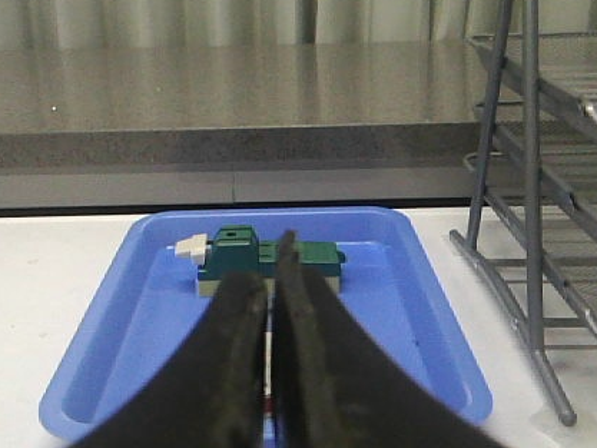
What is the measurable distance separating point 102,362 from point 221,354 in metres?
0.413

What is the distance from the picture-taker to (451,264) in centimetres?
64.5

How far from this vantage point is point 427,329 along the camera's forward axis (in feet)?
1.662

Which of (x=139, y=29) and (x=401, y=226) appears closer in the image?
(x=401, y=226)

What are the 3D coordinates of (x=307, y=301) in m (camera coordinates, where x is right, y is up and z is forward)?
(0.001, -0.011, 0.107)

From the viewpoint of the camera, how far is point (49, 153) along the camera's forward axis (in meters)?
0.733

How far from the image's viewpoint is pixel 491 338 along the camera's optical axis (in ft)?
1.749

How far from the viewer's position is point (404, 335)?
52.7cm

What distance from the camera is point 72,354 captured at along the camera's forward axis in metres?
0.460

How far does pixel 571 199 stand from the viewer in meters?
0.426

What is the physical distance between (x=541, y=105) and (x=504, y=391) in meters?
0.188

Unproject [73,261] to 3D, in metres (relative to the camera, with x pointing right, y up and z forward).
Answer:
(-0.210, -0.035, 0.655)

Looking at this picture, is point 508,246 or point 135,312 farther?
point 508,246

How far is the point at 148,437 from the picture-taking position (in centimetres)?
7.2

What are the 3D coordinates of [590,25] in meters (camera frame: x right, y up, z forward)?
(0.521, 0.356, 1.255)

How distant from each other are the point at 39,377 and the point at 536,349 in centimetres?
33.5

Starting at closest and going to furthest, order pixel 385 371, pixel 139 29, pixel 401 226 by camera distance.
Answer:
pixel 385 371 < pixel 401 226 < pixel 139 29

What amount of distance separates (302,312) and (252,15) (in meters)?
1.233

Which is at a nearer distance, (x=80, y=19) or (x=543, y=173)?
(x=543, y=173)

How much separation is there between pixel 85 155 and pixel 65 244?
0.341ft

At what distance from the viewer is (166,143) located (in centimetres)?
73.4

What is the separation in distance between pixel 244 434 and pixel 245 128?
0.665m

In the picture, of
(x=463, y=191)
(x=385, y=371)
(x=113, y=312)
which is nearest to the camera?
(x=385, y=371)
